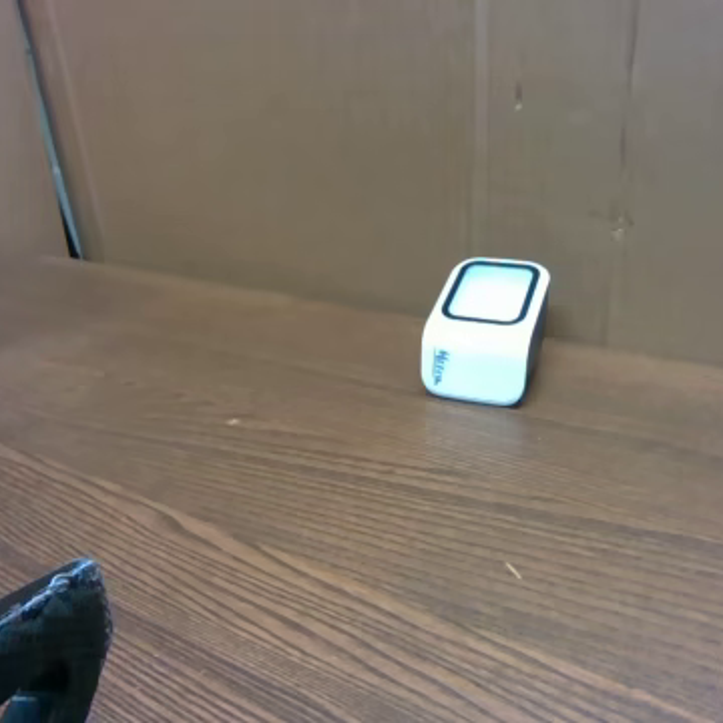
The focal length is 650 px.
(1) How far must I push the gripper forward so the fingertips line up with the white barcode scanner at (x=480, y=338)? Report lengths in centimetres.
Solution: 41.0
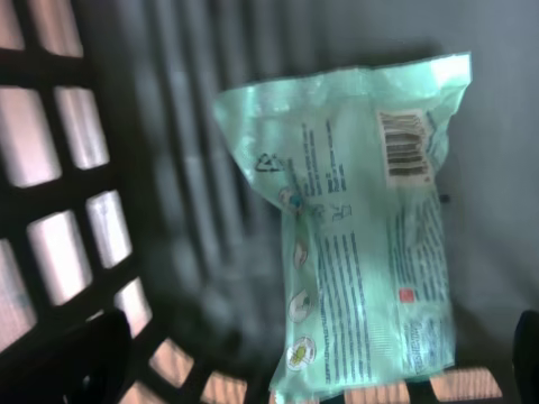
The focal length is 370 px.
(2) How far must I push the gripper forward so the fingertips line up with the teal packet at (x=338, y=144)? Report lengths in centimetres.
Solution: 4.8
